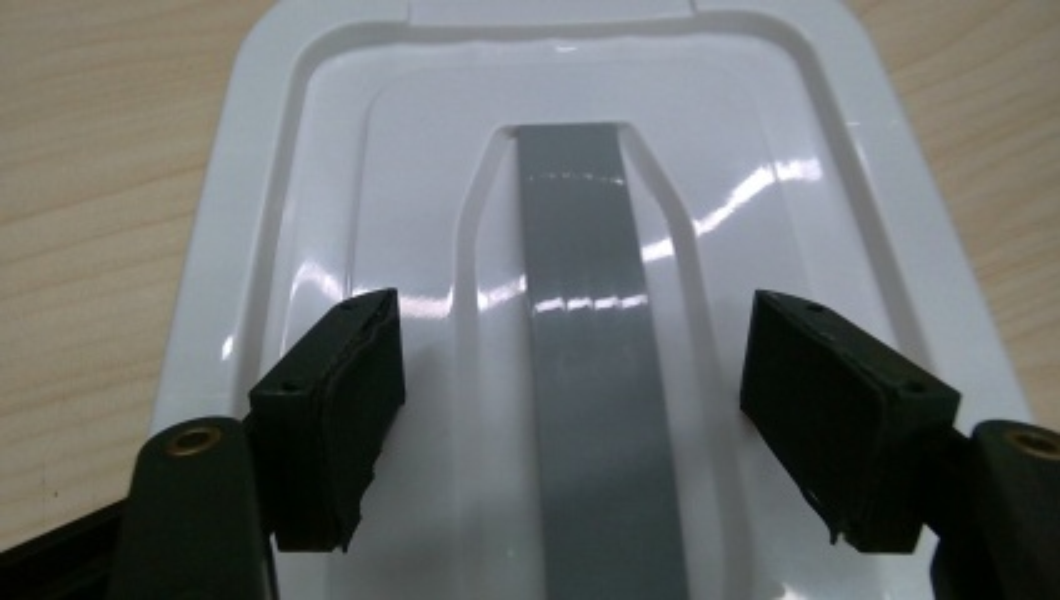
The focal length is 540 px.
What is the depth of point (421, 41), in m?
0.15
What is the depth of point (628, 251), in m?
0.13
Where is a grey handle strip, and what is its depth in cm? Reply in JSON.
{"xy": [606, 456], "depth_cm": 10.9}
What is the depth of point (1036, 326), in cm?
12.6
